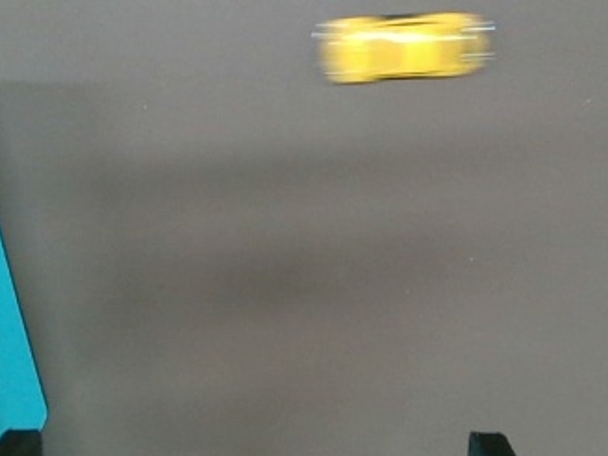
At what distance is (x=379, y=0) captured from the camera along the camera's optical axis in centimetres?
52.3

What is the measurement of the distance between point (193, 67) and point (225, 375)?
0.264 m

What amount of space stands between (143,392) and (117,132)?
0.754ft

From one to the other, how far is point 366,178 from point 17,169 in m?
0.277

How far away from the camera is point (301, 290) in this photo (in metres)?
0.601

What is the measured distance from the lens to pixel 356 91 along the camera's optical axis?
54.6 cm

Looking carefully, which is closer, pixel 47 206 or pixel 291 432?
pixel 47 206

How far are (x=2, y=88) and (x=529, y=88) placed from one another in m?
0.405

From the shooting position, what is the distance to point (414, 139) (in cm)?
55.8

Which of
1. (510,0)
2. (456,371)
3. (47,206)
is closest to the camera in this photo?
(510,0)

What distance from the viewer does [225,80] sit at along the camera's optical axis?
543 mm

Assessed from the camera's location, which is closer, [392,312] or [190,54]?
[190,54]

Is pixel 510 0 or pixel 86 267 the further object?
pixel 86 267

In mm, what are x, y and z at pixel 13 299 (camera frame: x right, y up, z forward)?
(-238, -58, 592)

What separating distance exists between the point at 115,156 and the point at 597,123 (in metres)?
0.378

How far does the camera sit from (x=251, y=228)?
0.583 meters

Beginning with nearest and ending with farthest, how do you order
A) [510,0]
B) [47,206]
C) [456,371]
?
1. [510,0]
2. [47,206]
3. [456,371]

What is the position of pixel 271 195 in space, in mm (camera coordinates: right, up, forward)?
(-26, 26, 574)

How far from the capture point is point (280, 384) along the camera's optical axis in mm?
630

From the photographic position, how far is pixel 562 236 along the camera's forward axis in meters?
0.583

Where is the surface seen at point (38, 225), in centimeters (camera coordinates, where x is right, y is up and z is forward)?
(-21.6, 0.3, 58.4)

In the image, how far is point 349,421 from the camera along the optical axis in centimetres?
64.2

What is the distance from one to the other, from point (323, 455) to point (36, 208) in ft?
1.075
